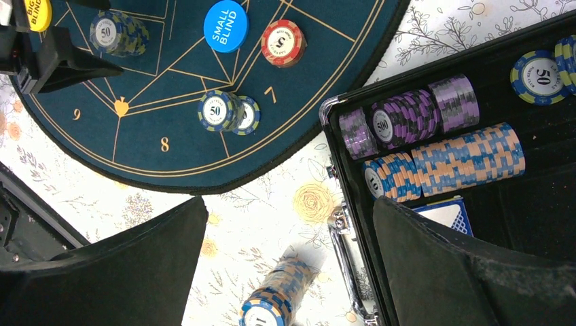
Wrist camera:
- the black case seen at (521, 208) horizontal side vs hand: Right.
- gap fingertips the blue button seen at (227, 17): 229 millimetres.
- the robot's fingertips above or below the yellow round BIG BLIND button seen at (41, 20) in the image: Below.
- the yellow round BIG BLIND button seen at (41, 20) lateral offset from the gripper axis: 324 millimetres to the left.
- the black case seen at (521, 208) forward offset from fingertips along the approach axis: 37 millimetres.
